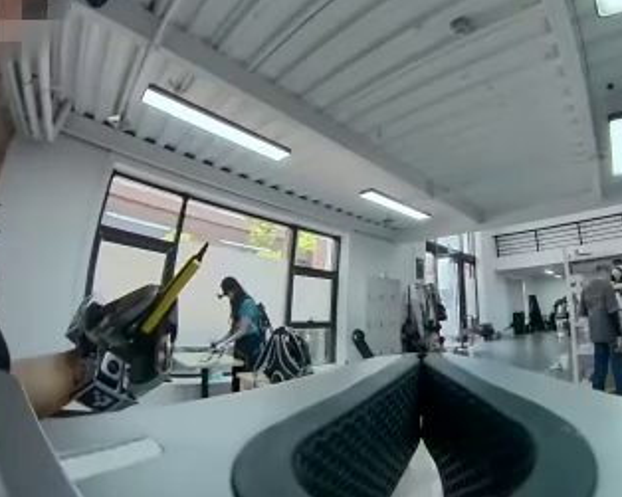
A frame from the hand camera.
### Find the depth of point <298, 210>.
approximately 4.62 m

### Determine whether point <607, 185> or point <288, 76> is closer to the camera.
point <288, 76>

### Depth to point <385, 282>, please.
approximately 4.97 m

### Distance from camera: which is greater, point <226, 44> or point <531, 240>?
point <531, 240>

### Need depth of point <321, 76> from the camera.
approximately 2.01 m

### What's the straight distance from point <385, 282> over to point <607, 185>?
approximately 3.83 m

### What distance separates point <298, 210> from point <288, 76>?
approximately 2.64 m

